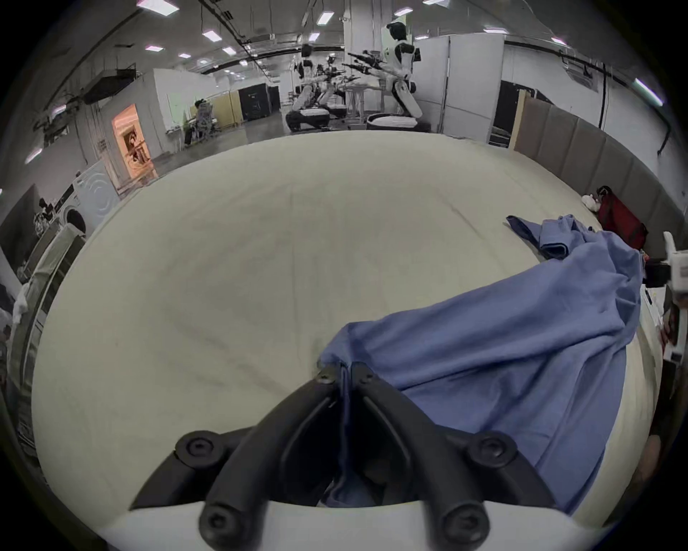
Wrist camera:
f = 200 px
Prompt: Is it the case that pixel 327,326 lies farther from the camera than pixel 483,217?
(1) No (2) Yes
Response: (1) No

Prompt: What's the distance from my viewpoint to pixel 313,274?
(1) 8.9 cm (2) 16.8 cm
Response: (2) 16.8 cm

Prompt: From the camera, how far is pixel 371,266?
(1) 10.3 cm (2) 6.2 cm (3) 17.3 cm (4) 28.9 cm
Response: (3) 17.3 cm

Prompt: how far past pixel 175,348 is pixel 182,169, depth-wise
(1) 39.2 cm (2) 68.3 cm
Response: (1) 39.2 cm

